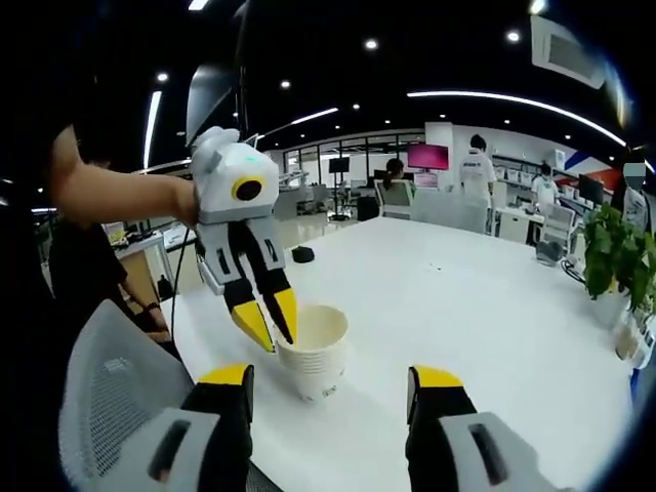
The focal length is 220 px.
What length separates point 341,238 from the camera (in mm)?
884

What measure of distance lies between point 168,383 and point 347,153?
236.10 inches

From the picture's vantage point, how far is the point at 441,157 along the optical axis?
2463mm

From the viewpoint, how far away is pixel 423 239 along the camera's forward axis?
2.750ft

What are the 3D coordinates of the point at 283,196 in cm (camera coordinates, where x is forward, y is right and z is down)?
(492.9, -108.9, -159.7)

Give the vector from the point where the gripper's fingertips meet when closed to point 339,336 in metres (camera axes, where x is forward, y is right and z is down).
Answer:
(0.083, 0.000, 0.020)

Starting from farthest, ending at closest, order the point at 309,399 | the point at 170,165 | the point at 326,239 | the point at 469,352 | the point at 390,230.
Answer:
the point at 170,165
the point at 390,230
the point at 326,239
the point at 469,352
the point at 309,399

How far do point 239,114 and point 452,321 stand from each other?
34.39 inches

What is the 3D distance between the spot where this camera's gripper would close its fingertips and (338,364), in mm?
79

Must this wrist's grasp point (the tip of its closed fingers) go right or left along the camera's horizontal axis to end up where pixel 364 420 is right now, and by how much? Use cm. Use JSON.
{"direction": "right", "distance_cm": 3.0}

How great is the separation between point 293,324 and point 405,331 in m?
0.231

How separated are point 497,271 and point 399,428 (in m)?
0.586

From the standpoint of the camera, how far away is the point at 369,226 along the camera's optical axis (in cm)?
107.5

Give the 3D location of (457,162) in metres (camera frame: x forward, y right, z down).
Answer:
(3.896, 2.930, -2.291)

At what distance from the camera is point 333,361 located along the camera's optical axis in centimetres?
18.7

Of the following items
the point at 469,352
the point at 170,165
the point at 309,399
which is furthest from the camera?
the point at 170,165

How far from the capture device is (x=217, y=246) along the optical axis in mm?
177

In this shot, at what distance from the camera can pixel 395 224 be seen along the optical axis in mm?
1103

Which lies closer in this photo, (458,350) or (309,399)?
(309,399)

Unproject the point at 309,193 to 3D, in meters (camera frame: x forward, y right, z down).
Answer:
(5.243, -0.501, -1.759)

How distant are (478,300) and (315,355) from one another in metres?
0.413

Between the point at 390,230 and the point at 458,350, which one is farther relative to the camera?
the point at 390,230

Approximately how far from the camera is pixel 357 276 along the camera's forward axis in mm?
554

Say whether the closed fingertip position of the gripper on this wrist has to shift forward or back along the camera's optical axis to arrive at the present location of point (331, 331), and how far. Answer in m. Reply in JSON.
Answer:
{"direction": "forward", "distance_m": 0.094}

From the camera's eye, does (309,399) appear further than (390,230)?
No

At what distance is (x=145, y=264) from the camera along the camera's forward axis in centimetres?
135.1

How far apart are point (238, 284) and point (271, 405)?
166 millimetres
